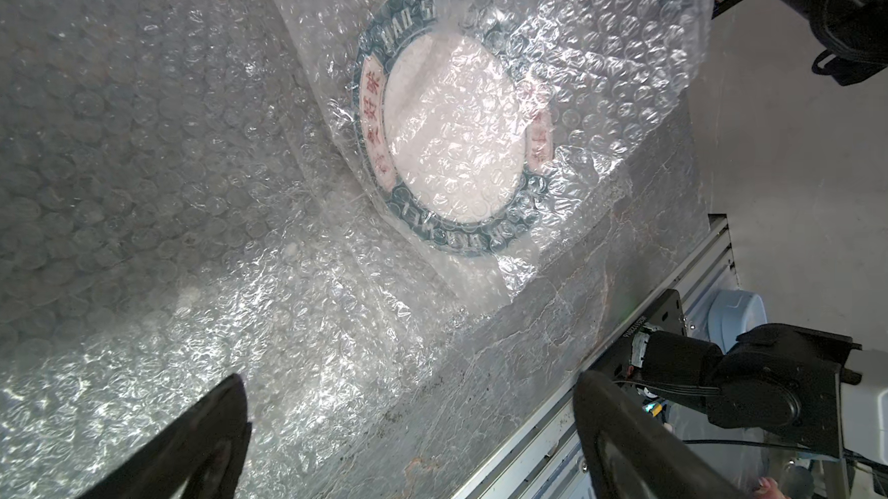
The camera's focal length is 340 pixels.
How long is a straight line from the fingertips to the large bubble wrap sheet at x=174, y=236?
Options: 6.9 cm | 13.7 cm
13.7 cm

